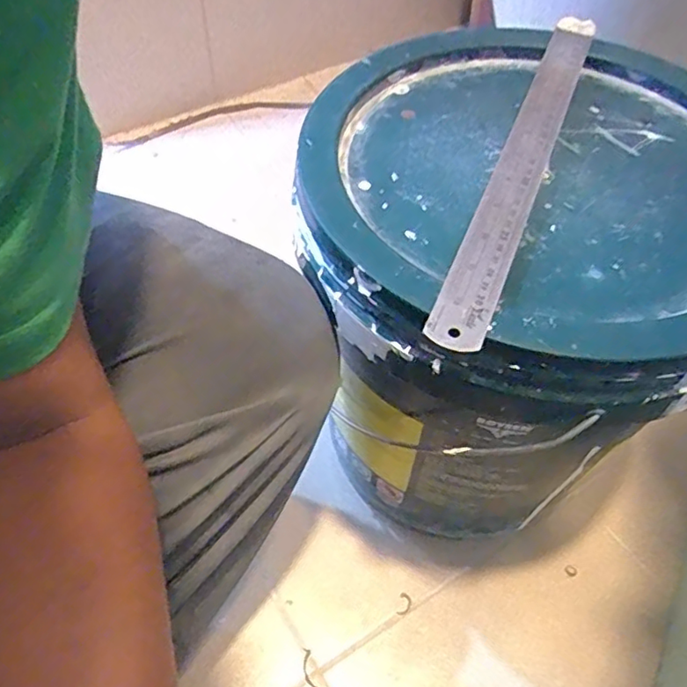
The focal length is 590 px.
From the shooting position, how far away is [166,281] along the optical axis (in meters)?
0.316

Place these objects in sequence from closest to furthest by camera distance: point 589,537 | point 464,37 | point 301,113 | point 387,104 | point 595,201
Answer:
point 595,201, point 387,104, point 464,37, point 589,537, point 301,113

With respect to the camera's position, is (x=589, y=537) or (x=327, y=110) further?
(x=589, y=537)

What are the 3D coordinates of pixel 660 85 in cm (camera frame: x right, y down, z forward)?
(22.8, -18.5, 44.3)

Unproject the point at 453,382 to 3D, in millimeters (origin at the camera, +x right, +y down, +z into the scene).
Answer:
(57, 21, 306)

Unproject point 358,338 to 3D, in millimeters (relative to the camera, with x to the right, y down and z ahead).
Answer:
(8, -2, 333)

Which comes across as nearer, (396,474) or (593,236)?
(593,236)

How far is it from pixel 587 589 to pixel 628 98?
0.411 meters

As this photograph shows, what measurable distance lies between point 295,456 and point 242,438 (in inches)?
1.46

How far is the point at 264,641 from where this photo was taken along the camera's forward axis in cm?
48.9

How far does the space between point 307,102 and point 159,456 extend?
2.958 feet

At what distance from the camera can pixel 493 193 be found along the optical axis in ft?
1.148

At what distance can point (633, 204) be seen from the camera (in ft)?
1.188

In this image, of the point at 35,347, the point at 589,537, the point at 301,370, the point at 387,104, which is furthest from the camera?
the point at 589,537

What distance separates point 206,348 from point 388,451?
0.192 metres

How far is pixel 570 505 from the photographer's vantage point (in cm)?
56.3

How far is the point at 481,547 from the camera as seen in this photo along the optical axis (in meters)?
0.533

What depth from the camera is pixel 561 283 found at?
1.044 ft

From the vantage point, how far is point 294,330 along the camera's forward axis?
1.078 feet

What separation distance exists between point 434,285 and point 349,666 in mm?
354

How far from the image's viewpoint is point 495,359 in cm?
28.6

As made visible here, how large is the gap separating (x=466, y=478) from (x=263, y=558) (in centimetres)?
22.1

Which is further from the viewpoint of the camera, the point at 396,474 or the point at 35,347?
the point at 396,474
